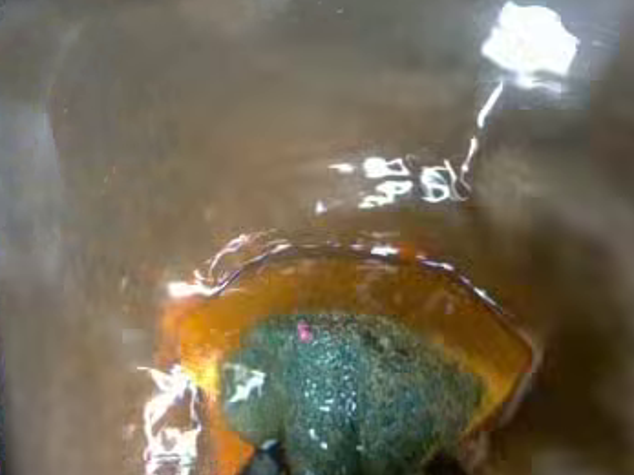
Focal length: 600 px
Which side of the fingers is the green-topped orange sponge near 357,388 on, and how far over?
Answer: 0.001m to the right
